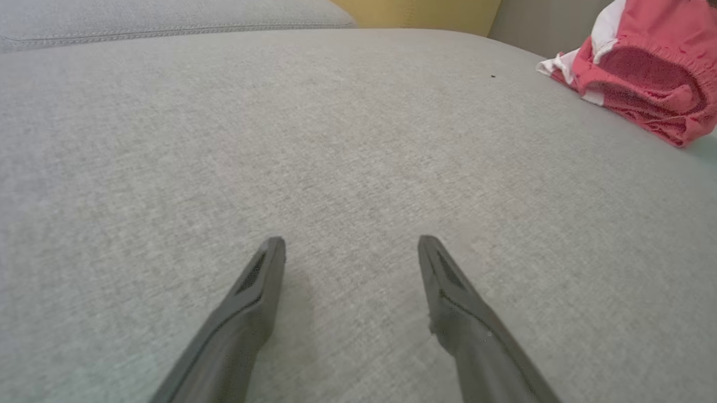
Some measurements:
<question>Between the garment at <659, 61> and the spot at <693, 354>, which is at greater depth?</question>
<answer>Probably the garment at <659, 61>.</answer>
<question>Order the spot at <446, 39> and the spot at <241, 260> by distance to the camera: which is closest?</question>
<answer>The spot at <241, 260> sits closer.</answer>
<question>The spot at <378, 64> is how far from the camera?</question>
<answer>I'd say 265 millimeters.</answer>
<question>How far is it from the garment at <659, 61> over to the spot at <446, 39>?</question>
<answer>Around 211 millimeters.</answer>
<question>The spot at <237, 199> is less than 90 millimeters from camera, true?</question>
<answer>nope</answer>
<question>The spot at <78, 11> further away than the spot at <613, 249>?</question>
<answer>yep</answer>
<question>how far away is the spot at <78, 11> from the spot at <378, 64></question>
<answer>389 millimeters</answer>
